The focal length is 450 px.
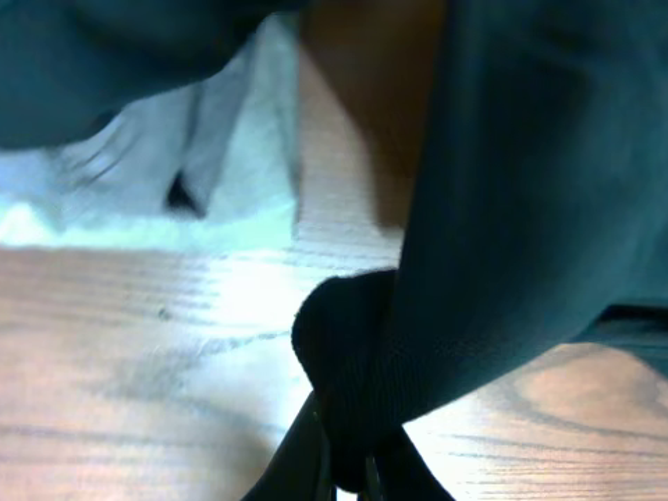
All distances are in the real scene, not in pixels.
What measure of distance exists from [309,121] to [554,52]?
0.373 ft

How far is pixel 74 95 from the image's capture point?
0.129 metres

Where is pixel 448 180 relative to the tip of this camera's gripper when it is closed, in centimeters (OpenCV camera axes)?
(4.6, -6.3, 8.9)

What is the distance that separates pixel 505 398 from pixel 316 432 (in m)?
0.236

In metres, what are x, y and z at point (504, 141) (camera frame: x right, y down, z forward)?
(0.073, -0.047, 0.191)

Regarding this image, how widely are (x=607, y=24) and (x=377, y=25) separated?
0.101m

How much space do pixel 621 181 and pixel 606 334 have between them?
100mm

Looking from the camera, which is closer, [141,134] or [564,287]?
[141,134]

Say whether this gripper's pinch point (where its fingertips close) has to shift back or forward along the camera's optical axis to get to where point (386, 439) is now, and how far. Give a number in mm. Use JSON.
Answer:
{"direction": "back", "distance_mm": 24}

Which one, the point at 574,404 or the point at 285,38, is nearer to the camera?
the point at 285,38

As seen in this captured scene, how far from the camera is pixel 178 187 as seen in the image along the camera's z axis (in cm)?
17.3

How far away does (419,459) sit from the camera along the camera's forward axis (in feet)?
0.216

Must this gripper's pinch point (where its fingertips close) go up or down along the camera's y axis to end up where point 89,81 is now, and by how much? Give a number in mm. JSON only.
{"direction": "up", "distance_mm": 81}

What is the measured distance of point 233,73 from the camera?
176 mm

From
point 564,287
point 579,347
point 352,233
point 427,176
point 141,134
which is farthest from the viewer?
point 579,347

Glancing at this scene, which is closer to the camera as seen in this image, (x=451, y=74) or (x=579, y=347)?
(x=451, y=74)

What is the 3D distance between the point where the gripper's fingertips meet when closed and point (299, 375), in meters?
0.172

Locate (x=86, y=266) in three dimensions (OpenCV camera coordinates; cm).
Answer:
(-12.7, 0.8, 23.5)

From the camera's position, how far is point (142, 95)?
0.138m

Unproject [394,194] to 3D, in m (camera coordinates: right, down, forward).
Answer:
(0.032, -0.029, 0.234)

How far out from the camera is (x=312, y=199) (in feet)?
0.763

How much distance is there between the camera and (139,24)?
0.129 metres

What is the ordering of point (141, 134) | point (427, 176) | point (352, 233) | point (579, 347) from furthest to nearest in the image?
1. point (579, 347)
2. point (352, 233)
3. point (427, 176)
4. point (141, 134)

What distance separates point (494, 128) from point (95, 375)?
0.794 ft

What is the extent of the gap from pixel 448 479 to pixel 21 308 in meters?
0.269

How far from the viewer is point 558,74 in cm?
19.2

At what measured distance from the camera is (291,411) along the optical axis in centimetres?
26.7
